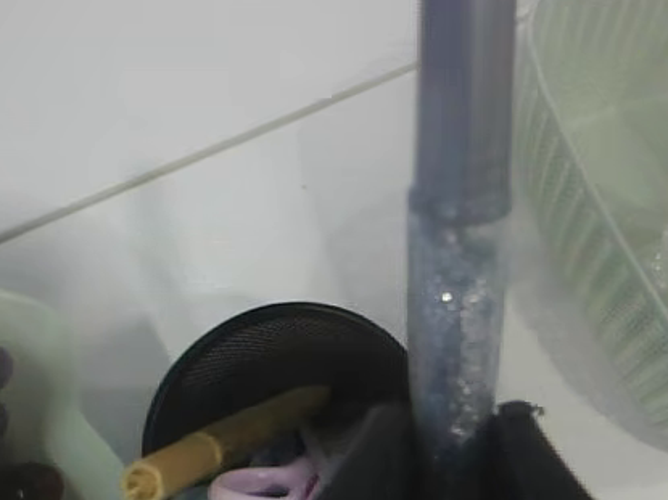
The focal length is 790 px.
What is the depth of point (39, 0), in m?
0.398
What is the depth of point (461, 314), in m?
0.100
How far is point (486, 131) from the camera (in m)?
0.094
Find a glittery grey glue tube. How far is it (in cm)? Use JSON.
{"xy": [459, 214], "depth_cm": 9.5}
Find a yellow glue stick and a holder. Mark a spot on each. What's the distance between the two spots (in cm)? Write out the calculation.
Yellow glue stick: at (218, 449), depth ≈ 22.5 cm
Holder: at (195, 393), depth ≈ 23.8 cm
Offset in the image plane ≈ 1.7 cm
Depth offset = 23.8 − 22.5 = 1.3 cm
Total distance = √(offset in the image plane² + depth offset²) = √(1.7² + 1.3²) = 2.1 cm
